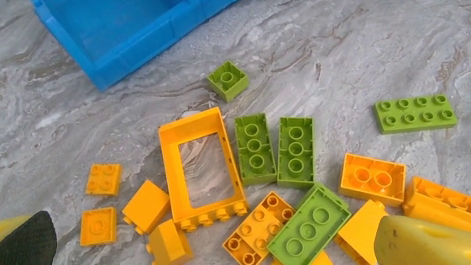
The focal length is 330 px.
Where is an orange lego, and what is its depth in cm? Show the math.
Location: (368, 177)
Opposite edges: (370, 199), (378, 160)
Size in pixels = √((378 - 370)² + (199 - 160)²) = 40 px
True size ≈ 3.5 cm
Distance = focal length · true size / size in pixels = 330 · 3.5 / 40 = 28.9 cm
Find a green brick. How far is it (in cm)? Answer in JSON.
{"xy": [322, 213], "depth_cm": 26.2}
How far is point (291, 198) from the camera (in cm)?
30.0
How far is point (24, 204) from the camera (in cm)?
35.1
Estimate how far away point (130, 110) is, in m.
0.385
